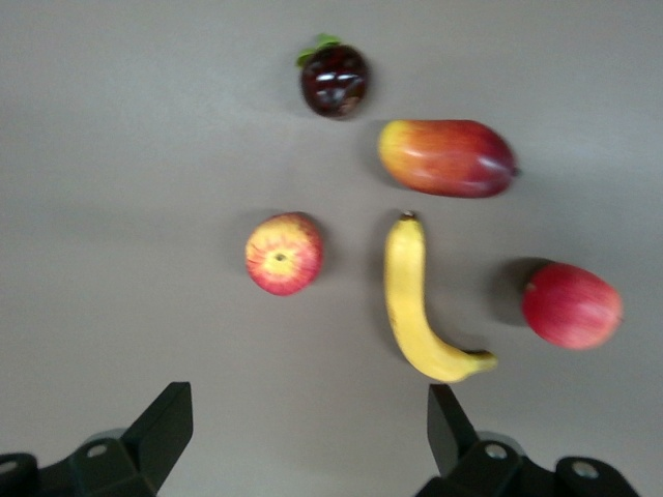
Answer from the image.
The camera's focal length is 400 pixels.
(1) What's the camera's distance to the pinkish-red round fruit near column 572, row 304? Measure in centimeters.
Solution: about 34.7 cm
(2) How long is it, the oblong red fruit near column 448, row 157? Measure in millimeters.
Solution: about 115 mm
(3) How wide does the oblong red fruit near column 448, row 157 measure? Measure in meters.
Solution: about 0.064 m
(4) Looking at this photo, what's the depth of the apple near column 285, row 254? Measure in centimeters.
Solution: about 35.5 cm
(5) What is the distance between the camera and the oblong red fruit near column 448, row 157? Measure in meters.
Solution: about 0.332 m
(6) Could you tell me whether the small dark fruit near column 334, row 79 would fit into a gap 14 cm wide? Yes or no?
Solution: yes
